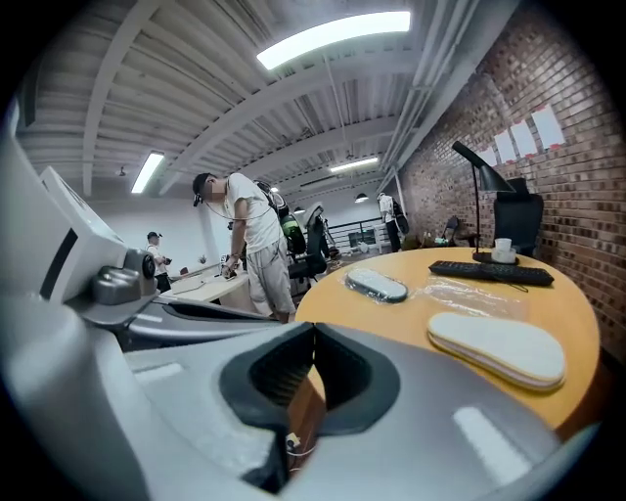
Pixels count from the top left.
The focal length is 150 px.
The point at (329, 129) closer than the point at (204, 233)?
[A] No
[B] Yes
[B]
How far off is the point at (415, 238) from whoever took this picture?
[A] 386 cm
[B] 1557 cm
[C] 3129 cm
[D] 775 cm
[A]
Could you work out the distance between the point at (204, 233) and the point at (245, 222)?
[A] 794 cm
[B] 86 cm
[C] 180 cm
[D] 379 cm
[D]
